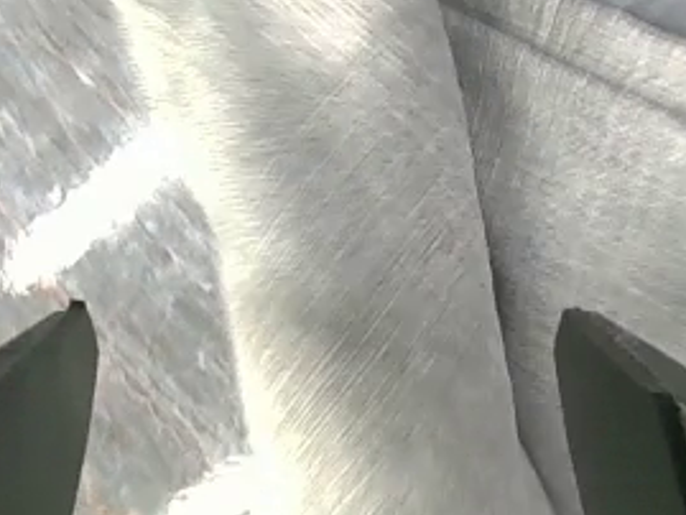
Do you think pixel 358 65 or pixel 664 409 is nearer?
pixel 664 409

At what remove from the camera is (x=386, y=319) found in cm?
16.7

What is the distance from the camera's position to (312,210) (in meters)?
0.167

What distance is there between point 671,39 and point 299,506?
0.329 feet

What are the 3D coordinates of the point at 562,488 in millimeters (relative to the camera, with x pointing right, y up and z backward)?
(43, -45, -200)

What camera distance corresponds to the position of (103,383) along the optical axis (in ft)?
0.877

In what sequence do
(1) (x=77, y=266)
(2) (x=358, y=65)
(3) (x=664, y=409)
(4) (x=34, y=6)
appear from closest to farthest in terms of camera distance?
(3) (x=664, y=409), (2) (x=358, y=65), (4) (x=34, y=6), (1) (x=77, y=266)

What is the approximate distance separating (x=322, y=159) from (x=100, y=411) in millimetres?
136

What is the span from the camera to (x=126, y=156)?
0.236 metres

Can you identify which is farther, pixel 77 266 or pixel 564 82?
pixel 77 266

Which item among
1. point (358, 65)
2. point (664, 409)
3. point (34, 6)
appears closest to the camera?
point (664, 409)

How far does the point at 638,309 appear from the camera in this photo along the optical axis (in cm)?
17.9

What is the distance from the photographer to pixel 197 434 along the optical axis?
0.254 metres

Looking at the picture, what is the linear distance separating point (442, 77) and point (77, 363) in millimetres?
74

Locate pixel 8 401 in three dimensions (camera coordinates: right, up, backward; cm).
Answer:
(-3.8, -1.6, -11.3)

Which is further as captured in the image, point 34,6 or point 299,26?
point 34,6

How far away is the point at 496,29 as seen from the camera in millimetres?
176

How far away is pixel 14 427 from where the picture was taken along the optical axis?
0.115m

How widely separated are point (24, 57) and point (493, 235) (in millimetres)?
128

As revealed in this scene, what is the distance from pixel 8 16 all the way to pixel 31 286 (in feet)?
0.240

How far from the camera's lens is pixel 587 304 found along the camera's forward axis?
0.603 ft

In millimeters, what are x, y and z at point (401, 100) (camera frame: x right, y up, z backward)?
(10, 26, -163)

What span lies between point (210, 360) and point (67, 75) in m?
0.077
